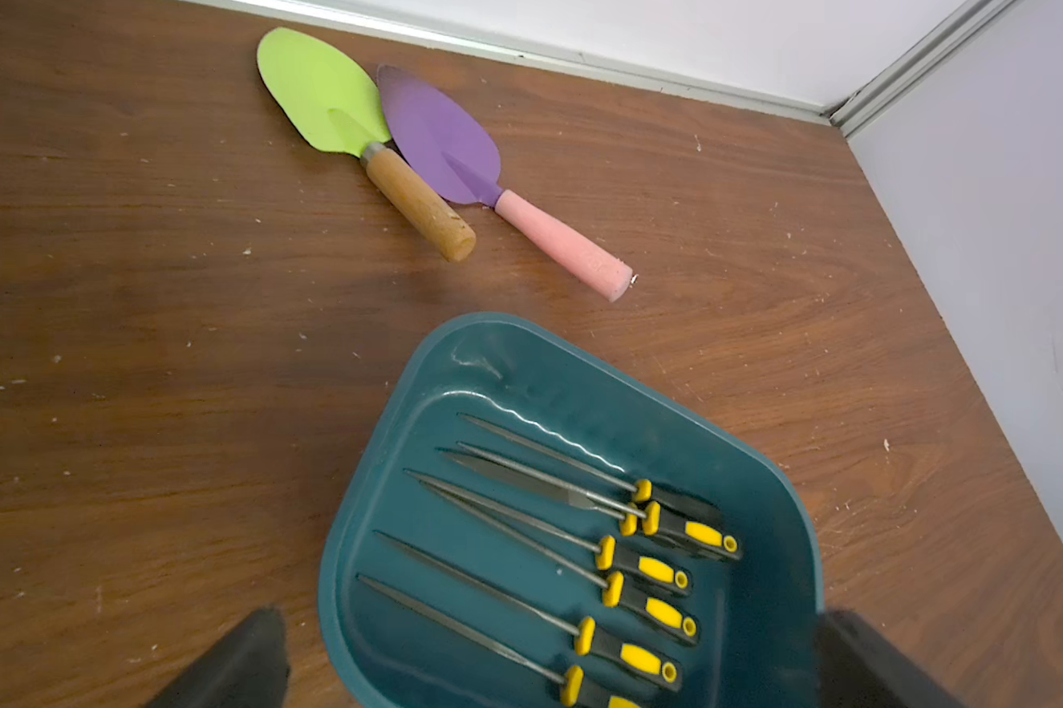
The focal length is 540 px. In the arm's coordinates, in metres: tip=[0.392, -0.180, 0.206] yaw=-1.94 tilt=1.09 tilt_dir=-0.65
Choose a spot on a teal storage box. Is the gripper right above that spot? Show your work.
Teal storage box: pixel (491, 368)
Going straight down, the gripper lands at: (350, 651)
Offset right in the picture ≈ 0.048 m
Offset up in the picture ≈ 0.124 m
Picture right, in the arm's axes = (cos(yaw), sin(yaw)) = (cos(-1.94), sin(-1.94)) = (-0.361, -0.933)
Picture up, in the arm's axes = (-sin(yaw), cos(yaw)) = (0.933, -0.361)
Move = offset right × picture right + offset up × picture up = 0.048 × (-0.361, -0.933) + 0.124 × (0.933, -0.361) = (0.098, -0.090) m
Goal = tip + move = (0.392, -0.180) + (0.098, -0.090) = (0.490, -0.270) m
Distance to move = √(0.098² + (-0.090)²) = 0.133 m
Lined up (within 0.02 m)? 0.133 ≥ 0.02, so no
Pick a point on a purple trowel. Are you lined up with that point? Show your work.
Purple trowel: pixel (448, 147)
Going straight down, the gripper lands at: (350, 651)
Offset right in the picture ≈ 0.014 m
Offset up in the picture ≈ 0.282 m
Picture right, in the arm's axes = (cos(yaw), sin(yaw)) = (cos(-1.94), sin(-1.94)) = (-0.361, -0.933)
Picture up, in the arm's axes = (-sin(yaw), cos(yaw)) = (0.933, -0.361)
Move = offset right × picture right + offset up × picture up = 0.014 × (-0.361, -0.933) + 0.282 × (0.933, -0.361) = (0.258, -0.115) m
Goal = tip + move = (0.392, -0.180) + (0.258, -0.115) = (0.650, -0.295) m
Distance to move = √(0.258² + (-0.115)²) = 0.282 m
Lined up (within 0.02 m)? 0.282 ≥ 0.02, so no
